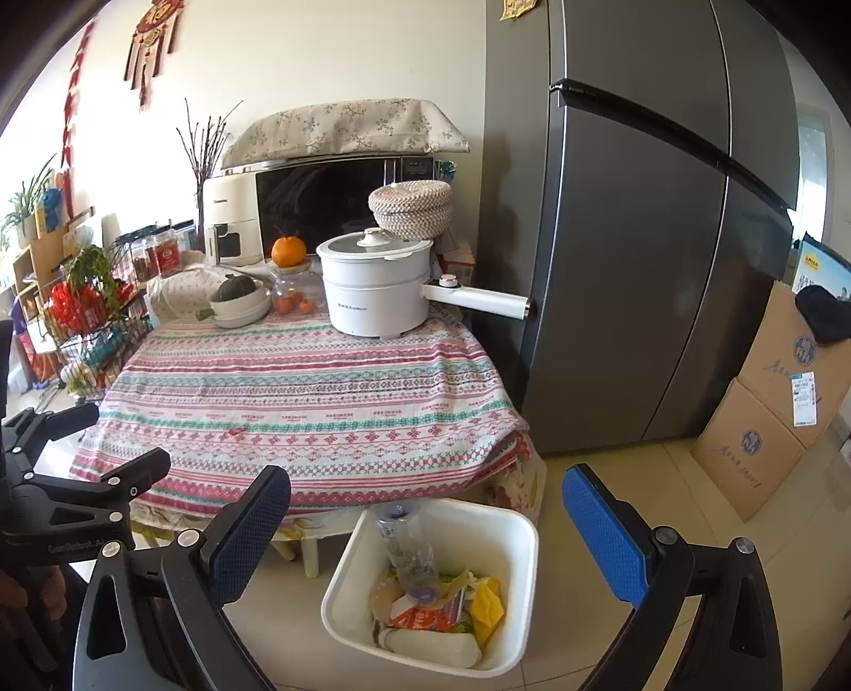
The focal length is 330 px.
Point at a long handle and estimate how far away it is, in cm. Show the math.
Position in the image: (485, 301)
Edge pixels: (422, 288), (529, 309)
Size in pixels = sqrt((529 - 422)^2 + (309 - 288)^2) = 109 px
Physical size: about 20.5 cm
Distance = focal length * physical size / size in pixels = 330 * 20.5 / 109 = 62.1 cm
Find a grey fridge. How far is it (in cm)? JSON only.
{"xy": [639, 161], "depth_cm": 37.3}
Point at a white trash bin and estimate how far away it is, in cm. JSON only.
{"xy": [489, 540], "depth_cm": 42.5}
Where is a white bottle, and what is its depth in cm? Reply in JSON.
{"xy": [432, 646], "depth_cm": 32.2}
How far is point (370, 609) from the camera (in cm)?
39.7
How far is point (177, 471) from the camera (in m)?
0.343
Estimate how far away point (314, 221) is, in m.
0.706
